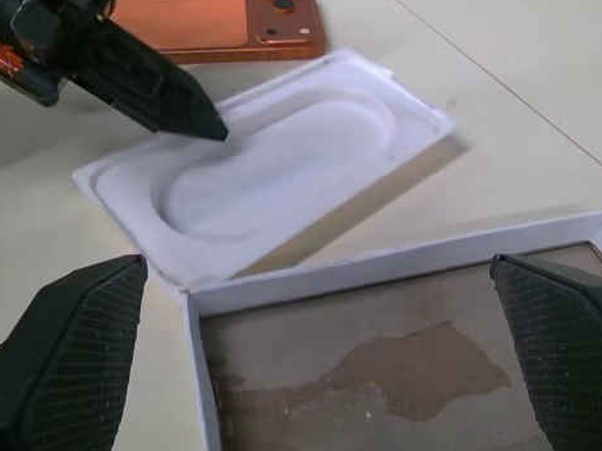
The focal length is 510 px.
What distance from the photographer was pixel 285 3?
0.332 metres

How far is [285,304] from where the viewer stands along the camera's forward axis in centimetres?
20.2

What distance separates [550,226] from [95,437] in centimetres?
20.3

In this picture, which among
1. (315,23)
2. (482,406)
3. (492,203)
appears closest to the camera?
(482,406)

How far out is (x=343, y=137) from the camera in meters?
0.267

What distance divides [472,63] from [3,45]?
25.1 cm

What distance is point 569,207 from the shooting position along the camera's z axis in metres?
0.234

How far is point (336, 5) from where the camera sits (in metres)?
0.360

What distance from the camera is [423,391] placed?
0.181 meters

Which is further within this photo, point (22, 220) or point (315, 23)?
point (315, 23)

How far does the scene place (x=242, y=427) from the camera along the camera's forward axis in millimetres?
172

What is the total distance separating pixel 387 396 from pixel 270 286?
60 millimetres

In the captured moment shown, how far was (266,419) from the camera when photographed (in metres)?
0.173

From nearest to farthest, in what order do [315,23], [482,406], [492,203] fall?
1. [482,406]
2. [492,203]
3. [315,23]

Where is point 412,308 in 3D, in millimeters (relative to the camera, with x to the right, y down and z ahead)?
(44, 33, 202)

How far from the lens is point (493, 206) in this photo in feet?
0.771

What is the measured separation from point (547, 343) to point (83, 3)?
202mm

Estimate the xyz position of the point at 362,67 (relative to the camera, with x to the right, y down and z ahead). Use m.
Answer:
(0.036, -0.094, 0.303)

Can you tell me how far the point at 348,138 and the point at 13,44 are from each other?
0.158 m

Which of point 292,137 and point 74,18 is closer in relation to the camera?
point 74,18

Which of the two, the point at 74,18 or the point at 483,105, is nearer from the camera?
the point at 74,18

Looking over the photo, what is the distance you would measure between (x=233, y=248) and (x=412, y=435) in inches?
4.03

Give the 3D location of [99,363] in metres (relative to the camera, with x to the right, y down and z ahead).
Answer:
(-0.030, 0.021, 0.074)
